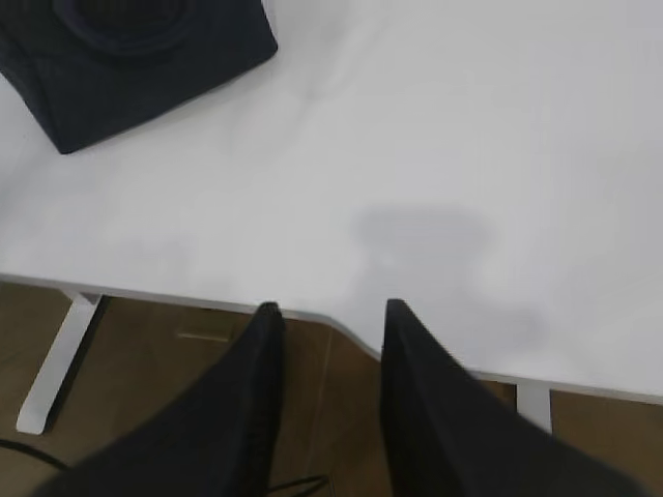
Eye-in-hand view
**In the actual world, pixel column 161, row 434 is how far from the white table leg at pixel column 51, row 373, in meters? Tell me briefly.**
Straight line: 1.377 meters.

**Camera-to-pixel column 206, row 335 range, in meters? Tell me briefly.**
About 1.283 meters from the camera.

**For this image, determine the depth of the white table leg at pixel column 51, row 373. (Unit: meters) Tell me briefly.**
1.238 meters from the camera.

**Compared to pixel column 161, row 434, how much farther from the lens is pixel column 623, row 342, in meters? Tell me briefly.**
0.276 meters behind.

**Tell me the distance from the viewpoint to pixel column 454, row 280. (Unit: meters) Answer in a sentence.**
It's roughly 0.379 meters from the lens.

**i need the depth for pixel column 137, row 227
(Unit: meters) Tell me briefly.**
Roughly 0.421 meters from the viewpoint.

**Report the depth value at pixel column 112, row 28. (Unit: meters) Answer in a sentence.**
The depth is 0.395 meters.

